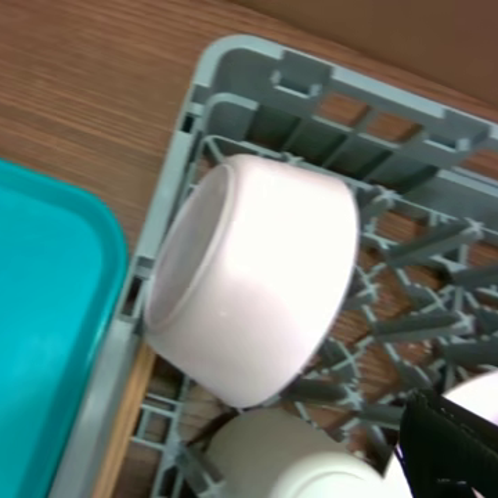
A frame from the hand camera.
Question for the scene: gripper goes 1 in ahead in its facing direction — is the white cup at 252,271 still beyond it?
Yes.
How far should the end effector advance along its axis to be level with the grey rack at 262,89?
Something like 0.205 m.
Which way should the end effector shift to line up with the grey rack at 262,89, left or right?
From what I can see, right.
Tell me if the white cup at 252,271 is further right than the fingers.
Yes.
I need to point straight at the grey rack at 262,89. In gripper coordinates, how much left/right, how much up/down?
It's 0.043 m to the right and 0.046 m up.
